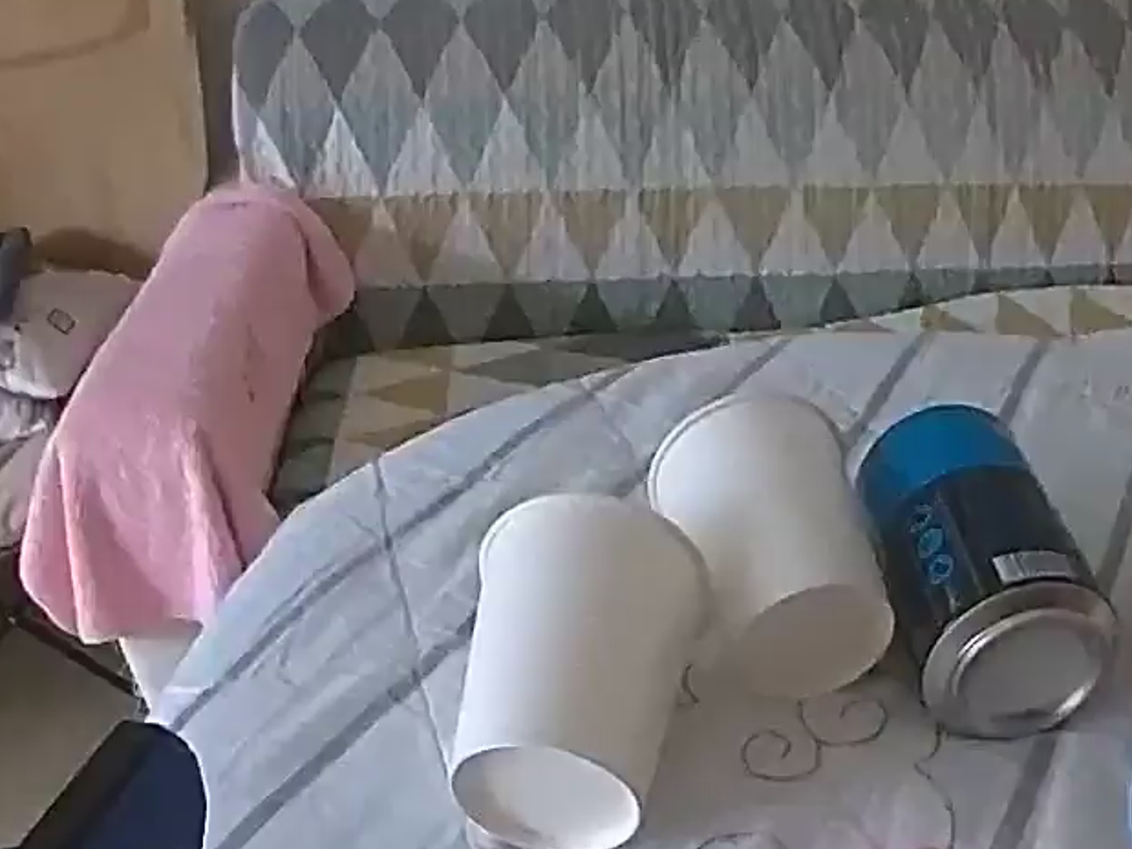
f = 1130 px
Which horizontal direction does the white paper cup near [589, 617] take toward the can near [1006, 624] in this image, right or left?
right
is a 3.9 in opening between the fingers too small for the can near [1006, 624]?
no
